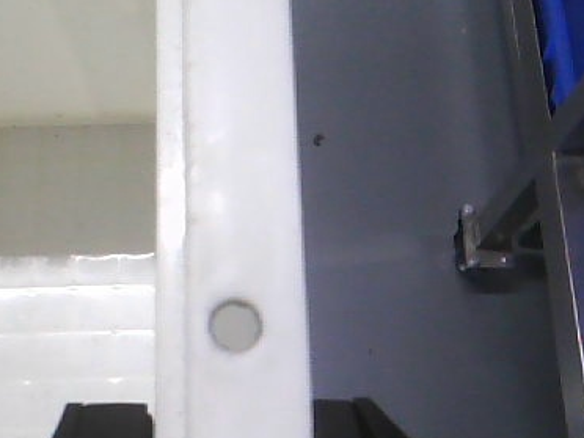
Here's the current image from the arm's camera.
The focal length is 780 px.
Which one is more distant from the lens: point (3,14) or point (416,215)? Tell me briefly.
Point (416,215) is farther.
Which one is more distant from the lens: point (215,80) or point (423,94)? Tell me briefly.
Point (423,94) is farther.
Which one is more distant from the lens: point (363,90) or point (575,429)? Tell me briefly.
Point (363,90) is farther.
How far from point (363,90) is point (3,14)? Tell me briefly.
Straight line: 104 cm.
I'd like the distance from the camera to point (540,66). Tell me briefly.
97 cm.
In the actual world, point (575,429) is how far from point (540,66)? Tell me briefly.
They're about 43 cm apart.
Length of the straight line joining point (423,94) and point (215,80)? Tell me briefly.
They're about 119 cm apart.
